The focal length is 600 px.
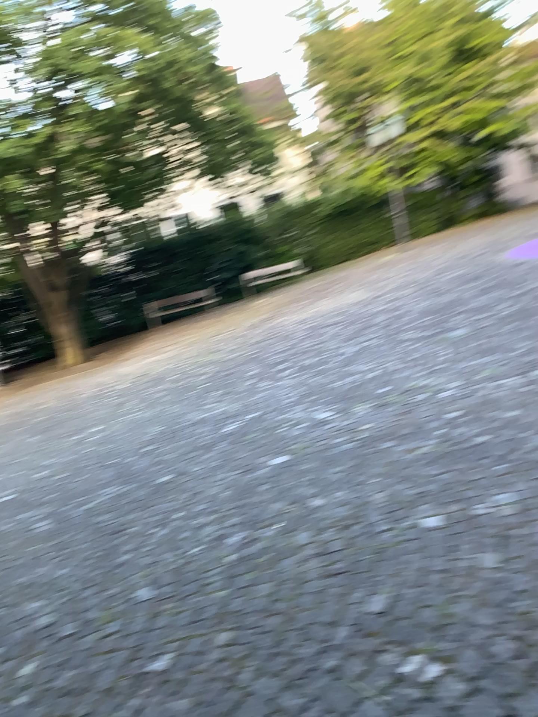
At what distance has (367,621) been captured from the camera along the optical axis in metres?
2.06

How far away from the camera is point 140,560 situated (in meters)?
3.04

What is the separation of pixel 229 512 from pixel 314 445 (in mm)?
858

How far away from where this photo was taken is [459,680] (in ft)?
5.55

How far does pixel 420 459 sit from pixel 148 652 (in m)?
1.68

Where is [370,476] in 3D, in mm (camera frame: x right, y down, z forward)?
(550, 676, 3205)

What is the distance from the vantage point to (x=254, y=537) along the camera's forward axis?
115 inches

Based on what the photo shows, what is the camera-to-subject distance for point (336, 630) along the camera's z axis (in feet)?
6.78

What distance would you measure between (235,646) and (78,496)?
2542 mm

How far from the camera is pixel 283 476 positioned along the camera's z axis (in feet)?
11.8

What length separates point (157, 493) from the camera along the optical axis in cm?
393

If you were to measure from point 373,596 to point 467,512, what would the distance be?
0.63 metres

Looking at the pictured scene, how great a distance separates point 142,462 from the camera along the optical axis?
4.70 meters

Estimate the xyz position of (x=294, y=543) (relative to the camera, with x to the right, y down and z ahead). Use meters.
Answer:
(0.12, 0.89, 2.76)

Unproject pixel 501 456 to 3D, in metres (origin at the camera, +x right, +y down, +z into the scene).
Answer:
(1.17, 0.53, 2.96)

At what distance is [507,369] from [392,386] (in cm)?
85

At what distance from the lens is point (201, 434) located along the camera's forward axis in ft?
16.3

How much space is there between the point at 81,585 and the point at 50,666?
1.95 feet
